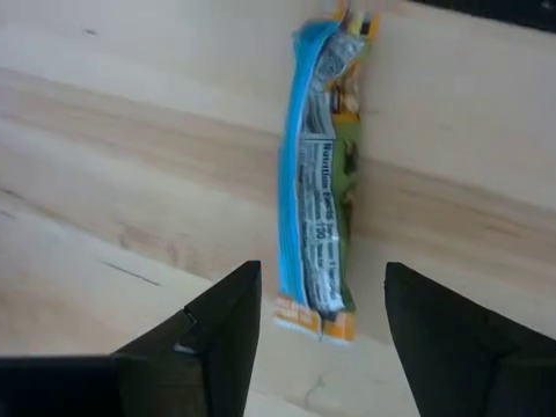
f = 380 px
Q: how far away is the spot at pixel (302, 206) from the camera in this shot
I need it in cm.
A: 14.1
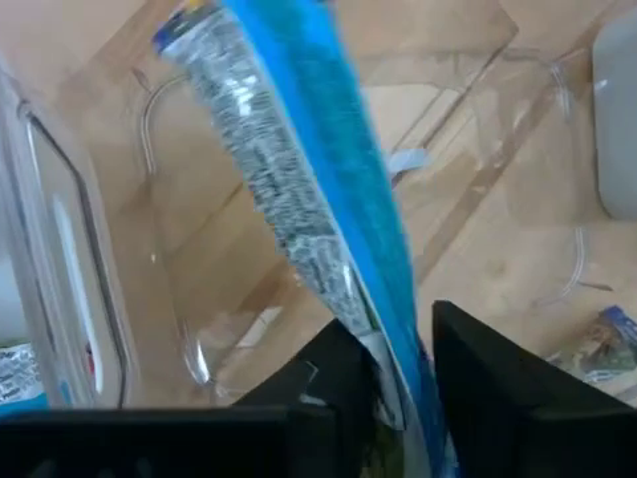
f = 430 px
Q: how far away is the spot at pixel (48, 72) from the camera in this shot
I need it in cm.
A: 17.4
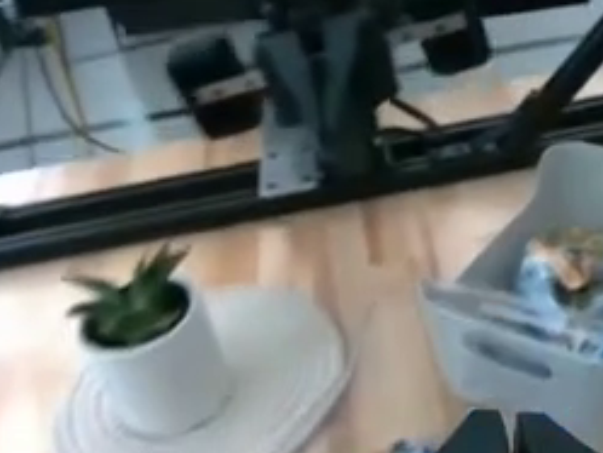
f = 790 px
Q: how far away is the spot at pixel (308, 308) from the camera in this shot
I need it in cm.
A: 57.3
